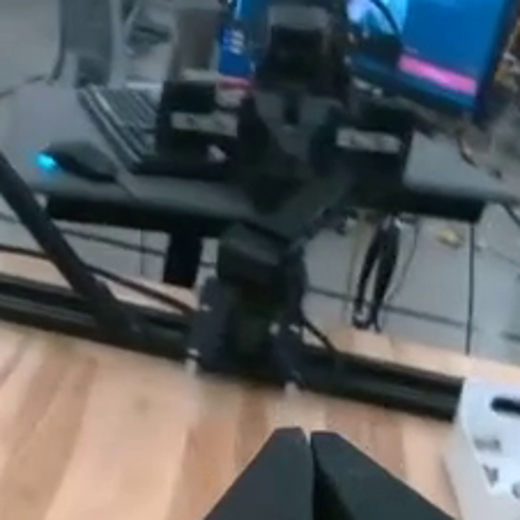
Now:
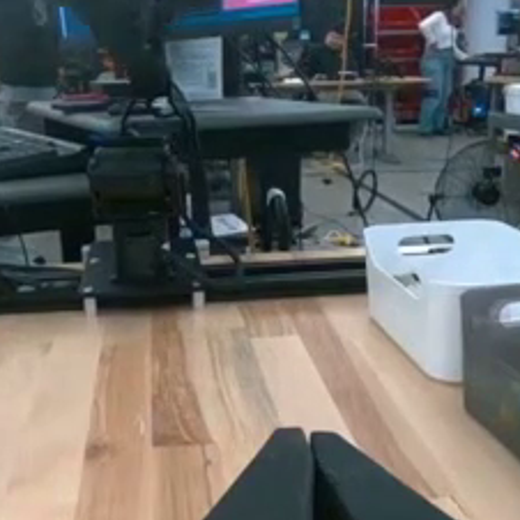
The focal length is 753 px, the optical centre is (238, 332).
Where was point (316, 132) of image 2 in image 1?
[449, 203]
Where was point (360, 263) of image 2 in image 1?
[451, 392]
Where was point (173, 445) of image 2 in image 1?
out of view
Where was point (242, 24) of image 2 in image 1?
[413, 90]
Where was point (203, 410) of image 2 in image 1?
out of view
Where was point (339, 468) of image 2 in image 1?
on the gripper
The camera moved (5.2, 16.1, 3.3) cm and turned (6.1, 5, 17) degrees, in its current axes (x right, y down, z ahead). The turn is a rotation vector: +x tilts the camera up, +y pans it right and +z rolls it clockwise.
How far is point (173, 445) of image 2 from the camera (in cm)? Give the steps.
Match in image 1: out of view, so can't triangulate
Depth by eye ≈ 49.4 cm
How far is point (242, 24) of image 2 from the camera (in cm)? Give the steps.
Match in image 1: (413, 90)
Lens distortion: small
Corrected for the turn = (413, 90) rotated by (-6.1, -5, -17) degrees = (279, 148)
Shift in y = 148 - 24 = 124 px
Pixels from centre = 148 - 332 = -184 px
Depth = (focal length · move down - pixels from centre · move ahead) / shift = (753 · 16.1 - (-184) · 3.3) / 124 = (12123.3 - (-607.2)) / 124 = 12730.5 / 124 = 102.7 cm
